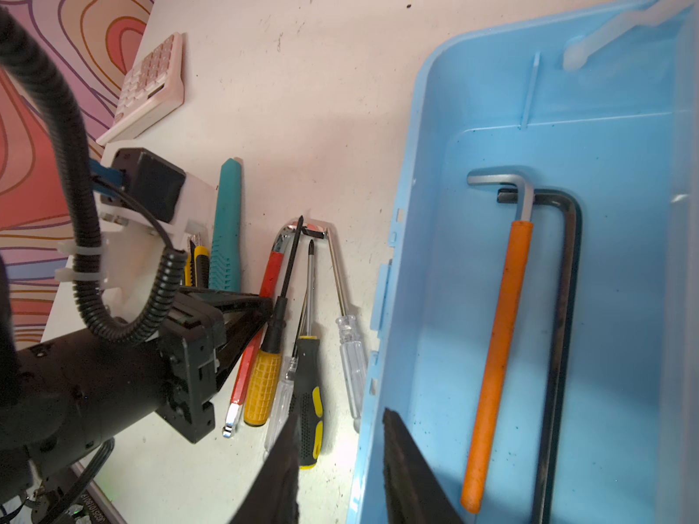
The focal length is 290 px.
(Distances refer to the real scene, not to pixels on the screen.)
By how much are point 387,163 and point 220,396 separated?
0.801 ft

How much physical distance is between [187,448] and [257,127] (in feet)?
1.01

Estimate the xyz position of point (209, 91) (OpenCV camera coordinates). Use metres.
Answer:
(-0.175, -0.199, 0.358)

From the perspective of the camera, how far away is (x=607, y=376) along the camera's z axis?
0.16m

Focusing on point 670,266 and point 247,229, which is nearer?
point 670,266

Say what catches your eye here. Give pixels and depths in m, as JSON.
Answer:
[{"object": "open case", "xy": [422, 114], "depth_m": 0.158}, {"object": "orange hex key", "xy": [497, 354], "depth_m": 0.174}, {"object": "black hex key", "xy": [563, 363], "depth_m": 0.167}]

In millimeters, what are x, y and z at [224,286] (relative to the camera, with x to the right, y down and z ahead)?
(-117, 21, 269)

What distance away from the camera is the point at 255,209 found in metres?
0.29

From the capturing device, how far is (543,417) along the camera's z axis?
16.7cm

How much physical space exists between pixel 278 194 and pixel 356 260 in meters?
0.11

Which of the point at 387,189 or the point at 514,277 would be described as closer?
the point at 514,277

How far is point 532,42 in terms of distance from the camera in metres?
0.15

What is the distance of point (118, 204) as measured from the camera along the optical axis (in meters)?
0.15

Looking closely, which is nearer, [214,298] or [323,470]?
[214,298]

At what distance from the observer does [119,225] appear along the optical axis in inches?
6.08

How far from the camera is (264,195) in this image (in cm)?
28.9

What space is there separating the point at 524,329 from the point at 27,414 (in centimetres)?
24.3

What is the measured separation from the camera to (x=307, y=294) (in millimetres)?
244
